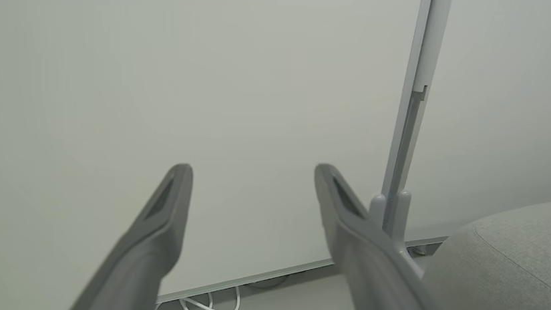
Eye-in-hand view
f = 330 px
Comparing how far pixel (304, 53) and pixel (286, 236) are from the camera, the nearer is pixel (304, 53).
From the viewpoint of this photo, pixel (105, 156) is 51.9 centimeters away.
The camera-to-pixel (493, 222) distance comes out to 52.3 centimeters.
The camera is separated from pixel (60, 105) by 46.7 centimeters.
